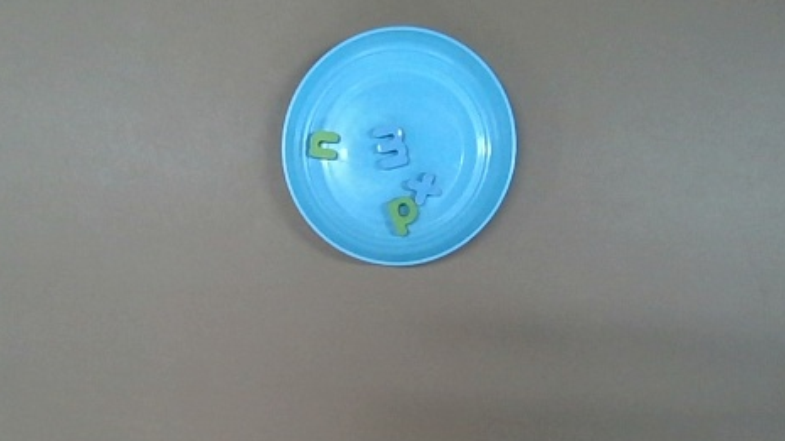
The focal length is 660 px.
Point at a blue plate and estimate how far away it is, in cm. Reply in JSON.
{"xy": [399, 142], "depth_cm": 57.3}
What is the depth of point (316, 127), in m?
0.571
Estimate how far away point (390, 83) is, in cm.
56.6
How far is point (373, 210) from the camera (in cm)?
58.5
